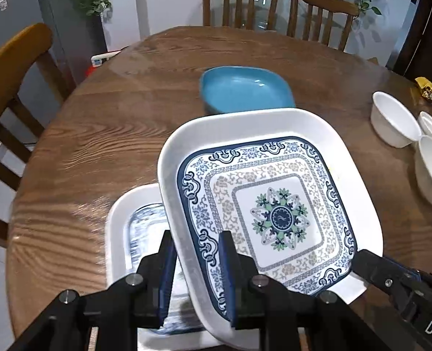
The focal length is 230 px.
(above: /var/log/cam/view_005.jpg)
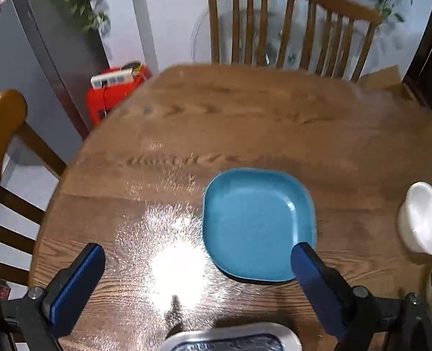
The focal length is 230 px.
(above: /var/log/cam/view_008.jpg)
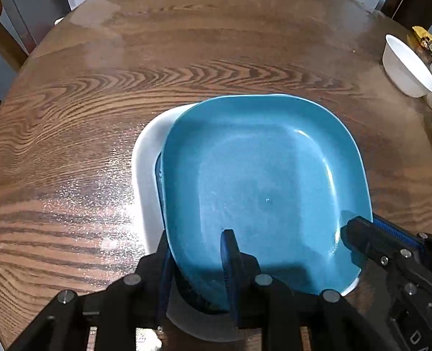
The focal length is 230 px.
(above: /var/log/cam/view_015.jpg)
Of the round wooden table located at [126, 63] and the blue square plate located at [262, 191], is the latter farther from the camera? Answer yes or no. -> No.
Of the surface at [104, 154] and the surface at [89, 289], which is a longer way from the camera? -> The surface at [104, 154].
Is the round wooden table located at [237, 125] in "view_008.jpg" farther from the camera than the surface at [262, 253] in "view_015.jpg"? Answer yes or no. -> Yes.
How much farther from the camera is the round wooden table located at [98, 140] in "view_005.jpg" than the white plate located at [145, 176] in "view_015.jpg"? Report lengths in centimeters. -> 12.3 cm.
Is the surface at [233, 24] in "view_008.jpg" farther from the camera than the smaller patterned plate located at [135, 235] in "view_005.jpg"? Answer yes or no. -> Yes.
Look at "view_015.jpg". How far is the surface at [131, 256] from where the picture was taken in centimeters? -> Around 12.7 cm.
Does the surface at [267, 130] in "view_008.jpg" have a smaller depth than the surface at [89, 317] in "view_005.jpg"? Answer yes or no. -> No.
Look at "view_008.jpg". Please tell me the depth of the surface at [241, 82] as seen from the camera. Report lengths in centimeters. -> Around 40.7 cm.
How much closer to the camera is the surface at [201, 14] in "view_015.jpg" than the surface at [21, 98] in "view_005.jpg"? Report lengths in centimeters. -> 59.2 cm.
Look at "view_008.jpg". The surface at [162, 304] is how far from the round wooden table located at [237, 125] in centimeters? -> Around 27.2 cm.
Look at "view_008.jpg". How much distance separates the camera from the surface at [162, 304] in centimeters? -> Around 20.8 cm.
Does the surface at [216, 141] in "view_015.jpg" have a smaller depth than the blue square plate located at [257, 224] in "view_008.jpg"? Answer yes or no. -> Yes.
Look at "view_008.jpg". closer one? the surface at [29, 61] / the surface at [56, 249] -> The surface at [56, 249].
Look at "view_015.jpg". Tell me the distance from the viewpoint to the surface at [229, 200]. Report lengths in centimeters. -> Around 13.4 cm.
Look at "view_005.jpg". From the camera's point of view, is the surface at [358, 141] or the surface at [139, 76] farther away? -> The surface at [139, 76].
